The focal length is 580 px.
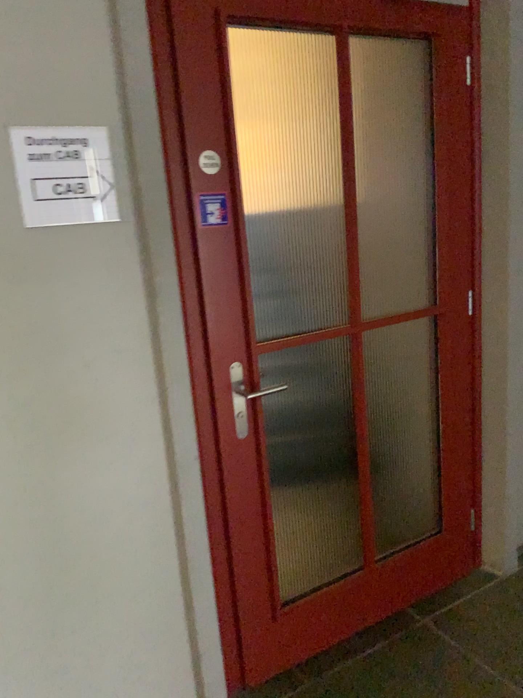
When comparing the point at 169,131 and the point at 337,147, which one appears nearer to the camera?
the point at 169,131

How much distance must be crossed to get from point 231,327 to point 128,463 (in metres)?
0.46

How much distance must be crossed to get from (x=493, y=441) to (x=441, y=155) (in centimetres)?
109

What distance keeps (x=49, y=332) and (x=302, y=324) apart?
756 millimetres

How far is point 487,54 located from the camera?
1919mm

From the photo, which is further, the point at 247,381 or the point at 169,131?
the point at 247,381

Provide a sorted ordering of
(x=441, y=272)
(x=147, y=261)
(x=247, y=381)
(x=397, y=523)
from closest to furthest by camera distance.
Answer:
(x=147, y=261)
(x=247, y=381)
(x=441, y=272)
(x=397, y=523)

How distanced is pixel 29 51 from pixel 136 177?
33 cm

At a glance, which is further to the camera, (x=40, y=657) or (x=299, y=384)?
(x=299, y=384)

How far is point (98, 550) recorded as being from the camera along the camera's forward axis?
148 cm

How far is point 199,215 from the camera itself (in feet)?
5.08

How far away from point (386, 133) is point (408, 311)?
690 mm

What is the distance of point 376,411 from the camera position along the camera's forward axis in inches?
99.9

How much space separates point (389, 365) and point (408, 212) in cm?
64

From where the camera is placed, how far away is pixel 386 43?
2.14 m

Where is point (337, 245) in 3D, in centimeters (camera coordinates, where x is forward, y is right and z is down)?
(180, 24, -30)

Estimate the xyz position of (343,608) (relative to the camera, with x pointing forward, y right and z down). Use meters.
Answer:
(2.01, 0.29, 0.93)

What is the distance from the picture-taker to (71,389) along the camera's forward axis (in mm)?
1383

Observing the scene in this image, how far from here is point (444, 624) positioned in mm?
2057

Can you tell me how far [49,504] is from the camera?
4.57 ft

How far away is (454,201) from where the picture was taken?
200 cm

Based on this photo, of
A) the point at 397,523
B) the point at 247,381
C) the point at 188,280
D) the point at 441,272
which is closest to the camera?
the point at 188,280

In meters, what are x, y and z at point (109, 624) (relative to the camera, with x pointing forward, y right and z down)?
(1.52, -0.40, 0.75)
